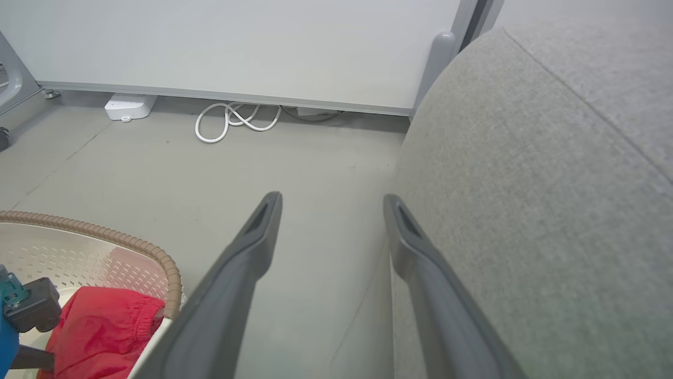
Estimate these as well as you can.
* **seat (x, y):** (525, 210)
